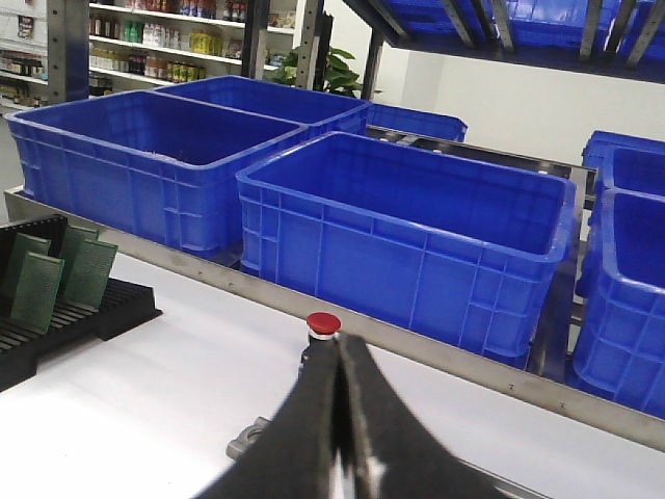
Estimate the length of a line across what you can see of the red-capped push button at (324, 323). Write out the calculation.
Physical span ≈ 3.7 cm
Opposite edges: (307, 323), (340, 323)
Apparent span = 340 - 307 = 33 px
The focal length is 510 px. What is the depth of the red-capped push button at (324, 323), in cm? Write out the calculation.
Distance = focal length × physical span / apparent span = 510 × 3.7 / 33 = 57.2 cm
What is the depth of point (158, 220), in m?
0.79
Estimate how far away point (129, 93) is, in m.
1.09
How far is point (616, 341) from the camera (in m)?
0.55
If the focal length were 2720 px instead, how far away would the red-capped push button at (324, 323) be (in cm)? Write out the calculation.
Distance = focal length × physical span / apparent span = 2720 × 3.7 / 33 = 305.0 cm
